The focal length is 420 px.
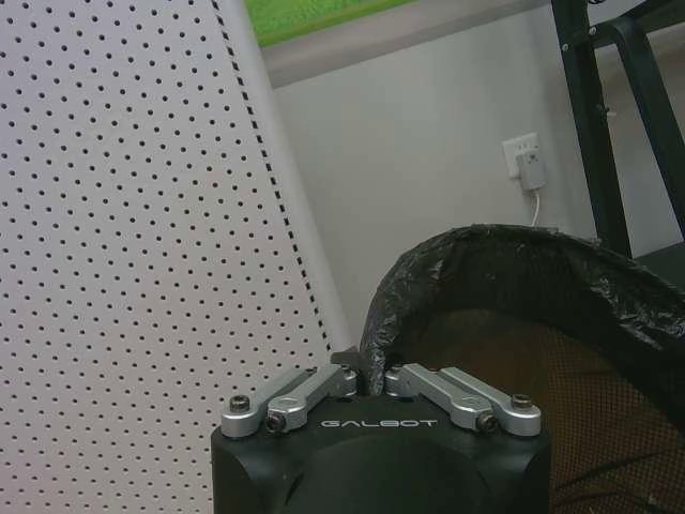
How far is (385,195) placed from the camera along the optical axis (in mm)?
942

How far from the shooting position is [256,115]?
404mm

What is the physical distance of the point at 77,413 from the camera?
16.45 inches

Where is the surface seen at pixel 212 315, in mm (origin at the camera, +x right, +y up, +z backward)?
(-129, -51, -418)

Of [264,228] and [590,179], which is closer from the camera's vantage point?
[264,228]

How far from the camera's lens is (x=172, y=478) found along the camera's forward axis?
439mm

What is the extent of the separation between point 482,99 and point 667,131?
362 mm

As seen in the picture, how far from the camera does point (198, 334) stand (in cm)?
41.9

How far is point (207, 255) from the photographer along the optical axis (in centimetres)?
40.9

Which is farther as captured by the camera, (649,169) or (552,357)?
(649,169)

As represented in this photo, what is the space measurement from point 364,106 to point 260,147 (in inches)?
22.22

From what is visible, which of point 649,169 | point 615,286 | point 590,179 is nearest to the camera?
point 615,286

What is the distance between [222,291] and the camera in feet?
1.36

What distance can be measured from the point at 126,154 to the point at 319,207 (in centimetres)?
55.7

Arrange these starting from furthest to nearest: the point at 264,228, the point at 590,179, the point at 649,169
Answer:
the point at 649,169
the point at 590,179
the point at 264,228

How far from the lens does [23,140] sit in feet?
1.24

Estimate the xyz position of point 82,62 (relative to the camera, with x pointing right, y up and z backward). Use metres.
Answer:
(-0.231, 0.179, -0.372)

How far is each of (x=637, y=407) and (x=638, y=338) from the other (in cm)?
4.3

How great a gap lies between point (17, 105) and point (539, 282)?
0.45m

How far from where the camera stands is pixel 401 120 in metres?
0.92

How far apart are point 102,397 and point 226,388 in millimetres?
122

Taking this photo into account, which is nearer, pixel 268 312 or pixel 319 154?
pixel 268 312

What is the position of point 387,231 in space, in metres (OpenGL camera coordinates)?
(0.101, 0.072, -0.956)
